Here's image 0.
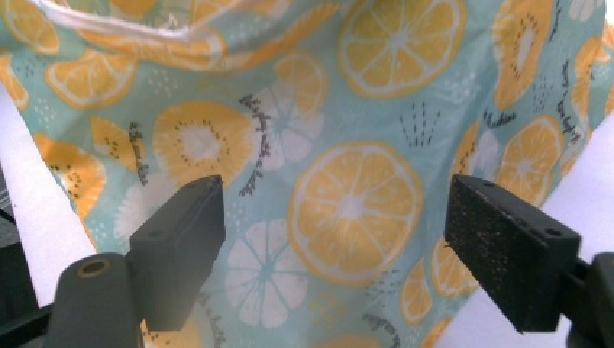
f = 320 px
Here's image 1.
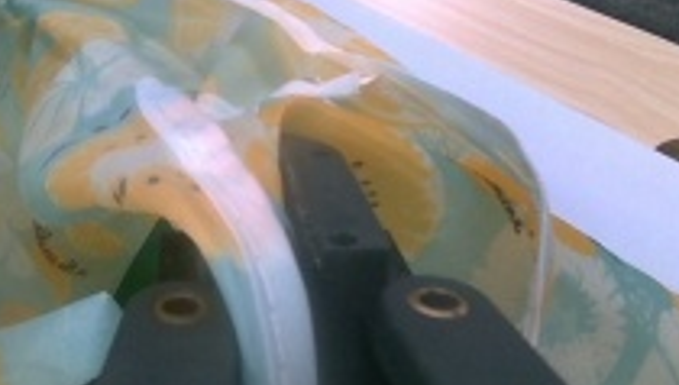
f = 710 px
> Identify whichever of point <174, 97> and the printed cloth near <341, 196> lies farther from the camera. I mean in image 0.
Point <174, 97>
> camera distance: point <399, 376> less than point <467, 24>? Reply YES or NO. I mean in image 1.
YES
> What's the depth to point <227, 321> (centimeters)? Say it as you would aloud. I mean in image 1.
Seven centimetres
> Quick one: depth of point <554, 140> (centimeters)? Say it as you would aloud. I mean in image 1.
Thirty-nine centimetres
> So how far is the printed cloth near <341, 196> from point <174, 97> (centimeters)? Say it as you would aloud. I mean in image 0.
Nine centimetres
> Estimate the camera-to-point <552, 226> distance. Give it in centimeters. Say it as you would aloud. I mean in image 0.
Seven centimetres
